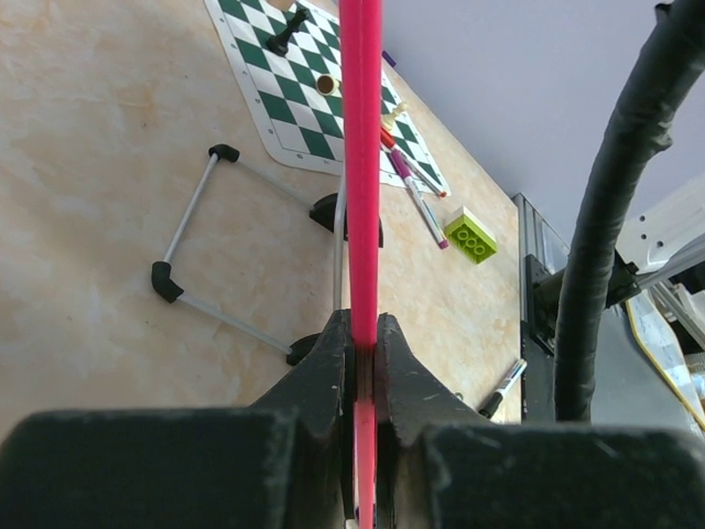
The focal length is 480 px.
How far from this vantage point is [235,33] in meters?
0.498

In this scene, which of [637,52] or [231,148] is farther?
[637,52]

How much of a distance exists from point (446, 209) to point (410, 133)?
139mm

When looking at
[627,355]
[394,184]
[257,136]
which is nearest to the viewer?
[257,136]

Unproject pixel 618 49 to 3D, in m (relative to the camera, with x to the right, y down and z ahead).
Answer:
(0.429, -0.347, 0.750)

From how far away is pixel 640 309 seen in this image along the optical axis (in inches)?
44.09

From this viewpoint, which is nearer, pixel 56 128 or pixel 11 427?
pixel 11 427

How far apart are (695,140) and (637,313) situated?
44.4 centimetres

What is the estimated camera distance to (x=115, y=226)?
0.283m

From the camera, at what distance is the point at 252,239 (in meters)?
0.358

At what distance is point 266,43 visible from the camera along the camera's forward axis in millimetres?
533

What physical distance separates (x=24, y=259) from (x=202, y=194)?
0.423ft

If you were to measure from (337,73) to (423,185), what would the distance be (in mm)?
187

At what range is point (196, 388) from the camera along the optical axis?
266 millimetres

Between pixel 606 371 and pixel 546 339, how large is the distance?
0.193m

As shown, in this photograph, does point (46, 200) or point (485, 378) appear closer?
point (46, 200)

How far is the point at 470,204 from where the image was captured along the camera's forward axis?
72.2cm

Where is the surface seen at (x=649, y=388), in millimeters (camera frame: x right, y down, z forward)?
(554, 231, 868)

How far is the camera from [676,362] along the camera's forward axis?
111.3 cm

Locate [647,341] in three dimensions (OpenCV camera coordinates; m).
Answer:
(0.635, 0.165, 1.003)

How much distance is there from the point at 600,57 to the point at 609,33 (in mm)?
37

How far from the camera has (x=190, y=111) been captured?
0.384 meters

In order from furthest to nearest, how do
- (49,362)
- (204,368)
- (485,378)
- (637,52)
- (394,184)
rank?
(637,52) → (394,184) → (485,378) → (204,368) → (49,362)
